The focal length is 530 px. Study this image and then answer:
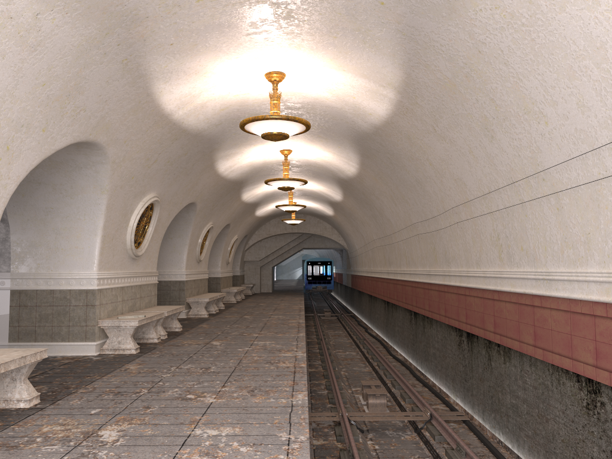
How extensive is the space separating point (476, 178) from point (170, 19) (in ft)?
13.4

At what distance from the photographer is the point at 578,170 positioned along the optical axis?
14.7 ft

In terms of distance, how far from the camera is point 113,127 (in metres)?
6.74

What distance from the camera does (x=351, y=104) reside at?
8.23m

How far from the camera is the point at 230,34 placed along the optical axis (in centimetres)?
612

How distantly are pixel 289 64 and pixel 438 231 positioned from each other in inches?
160

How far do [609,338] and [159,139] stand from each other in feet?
21.4

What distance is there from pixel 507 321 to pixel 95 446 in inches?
189

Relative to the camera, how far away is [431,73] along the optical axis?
5.87 m

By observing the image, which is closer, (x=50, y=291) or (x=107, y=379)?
(x=107, y=379)

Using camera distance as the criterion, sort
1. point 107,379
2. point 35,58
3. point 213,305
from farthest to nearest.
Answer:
point 213,305 → point 107,379 → point 35,58

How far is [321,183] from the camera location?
16292 millimetres

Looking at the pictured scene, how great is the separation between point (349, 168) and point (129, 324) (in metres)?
6.51

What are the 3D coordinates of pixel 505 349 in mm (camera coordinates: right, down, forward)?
(2559, 1534, 6783)

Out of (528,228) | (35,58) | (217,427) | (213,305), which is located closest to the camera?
(217,427)

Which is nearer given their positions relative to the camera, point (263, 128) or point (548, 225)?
point (548, 225)

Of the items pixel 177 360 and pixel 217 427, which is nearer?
pixel 217 427

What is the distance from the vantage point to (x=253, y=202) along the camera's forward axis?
18805mm

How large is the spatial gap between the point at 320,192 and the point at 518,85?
1334cm

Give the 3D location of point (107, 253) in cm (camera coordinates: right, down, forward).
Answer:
(-312, 37, 835)

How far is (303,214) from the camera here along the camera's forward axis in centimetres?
2668

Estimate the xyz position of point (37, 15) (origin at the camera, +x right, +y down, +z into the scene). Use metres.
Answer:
(-2.17, -1.73, 4.29)

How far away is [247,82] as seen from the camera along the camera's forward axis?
772cm
